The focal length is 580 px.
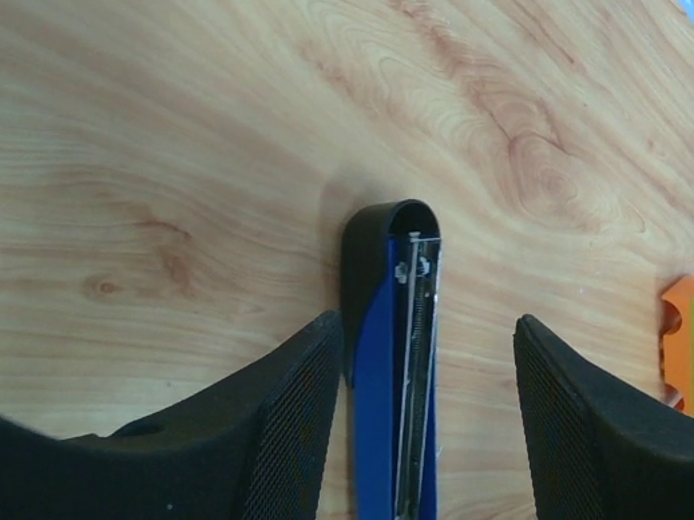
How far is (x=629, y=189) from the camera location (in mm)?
328

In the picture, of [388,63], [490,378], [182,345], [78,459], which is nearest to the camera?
[78,459]

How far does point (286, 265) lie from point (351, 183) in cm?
3.7

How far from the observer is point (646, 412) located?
3.05 inches

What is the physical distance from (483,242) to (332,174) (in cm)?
8.7

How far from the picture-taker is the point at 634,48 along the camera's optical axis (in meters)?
0.315

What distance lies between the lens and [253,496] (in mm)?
77

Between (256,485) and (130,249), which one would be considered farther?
(130,249)

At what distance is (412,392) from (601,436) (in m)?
0.131

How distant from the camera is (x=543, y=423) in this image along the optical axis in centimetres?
10.0

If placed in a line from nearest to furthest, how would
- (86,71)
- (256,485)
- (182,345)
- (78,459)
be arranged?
1. (78,459)
2. (256,485)
3. (86,71)
4. (182,345)

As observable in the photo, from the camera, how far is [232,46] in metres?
0.173

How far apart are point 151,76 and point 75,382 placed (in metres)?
0.082

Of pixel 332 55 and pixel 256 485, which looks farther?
pixel 332 55

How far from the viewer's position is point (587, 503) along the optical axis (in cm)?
7.3

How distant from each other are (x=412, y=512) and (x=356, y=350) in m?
0.062

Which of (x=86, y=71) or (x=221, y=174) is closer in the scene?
(x=86, y=71)

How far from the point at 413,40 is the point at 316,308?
0.105 meters

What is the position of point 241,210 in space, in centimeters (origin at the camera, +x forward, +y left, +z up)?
(18.1, 3.1, 1.5)

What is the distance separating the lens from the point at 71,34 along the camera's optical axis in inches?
5.87

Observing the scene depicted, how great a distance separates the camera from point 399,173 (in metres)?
0.217

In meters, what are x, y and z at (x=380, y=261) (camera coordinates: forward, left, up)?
(0.187, -0.011, 0.000)

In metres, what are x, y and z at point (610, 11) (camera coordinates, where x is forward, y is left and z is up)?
(0.294, -0.143, 0.136)
